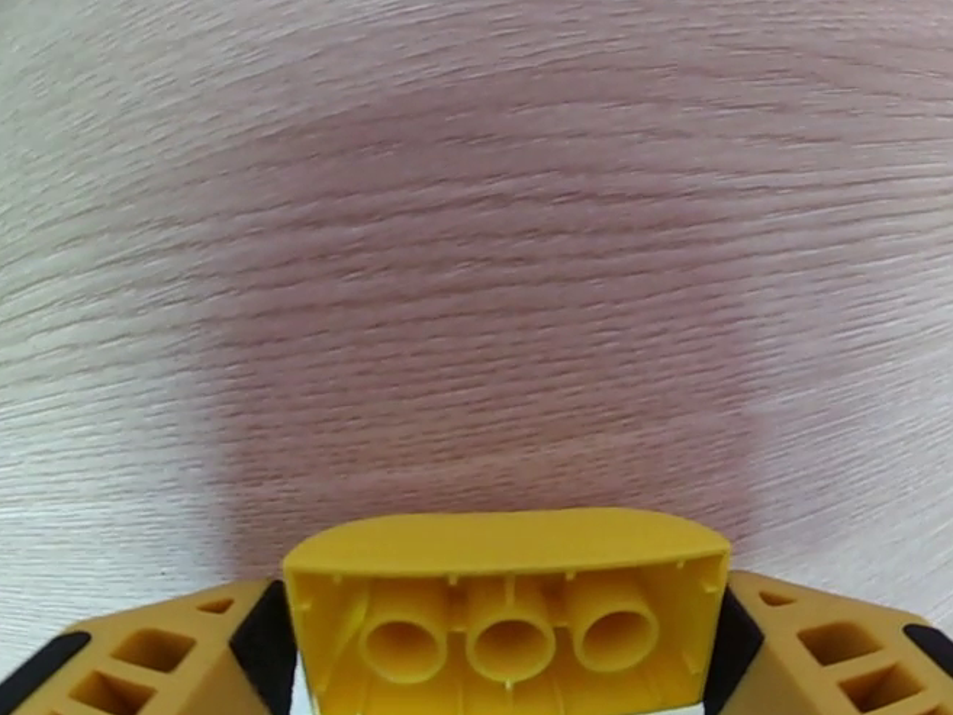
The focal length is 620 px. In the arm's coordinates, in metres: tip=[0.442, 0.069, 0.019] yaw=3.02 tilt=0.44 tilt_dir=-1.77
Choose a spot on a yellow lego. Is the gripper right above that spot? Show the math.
Yellow lego: at (504, 609)
Where the gripper would land: (501, 613)
Gap right in the picture ≈ 0.000 m
Gap up in the picture ≈ 0.008 m
Picture right, in the arm's axes = (cos(yaw), sin(yaw)) = (cos(3.02), sin(3.02)) = (-0.993, 0.121)
Picture up, in the arm's axes = (-sin(yaw), cos(yaw)) = (-0.121, -0.993)
Move = gap right × picture right + gap up × picture up = 0.000 × (-0.993, 0.121) + 0.008 × (-0.121, -0.993) = (-0.001, -0.008) m
New position = tip + move = (0.442, 0.069) + (-0.001, -0.008) = (0.441, 0.061) m
Distance to move = √((-0.001)² + (-0.008)²) = 0.008 m
Lined up (within 0.02 m)? 0.008 < 0.02, so yes
